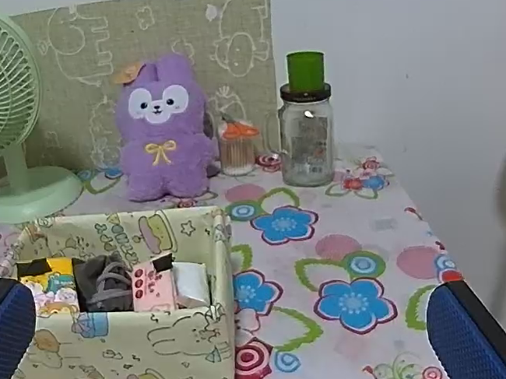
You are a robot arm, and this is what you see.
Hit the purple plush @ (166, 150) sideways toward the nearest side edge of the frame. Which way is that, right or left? left
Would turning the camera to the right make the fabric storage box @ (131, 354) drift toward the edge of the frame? yes
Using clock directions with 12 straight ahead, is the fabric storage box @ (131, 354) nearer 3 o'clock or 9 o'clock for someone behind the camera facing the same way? 9 o'clock
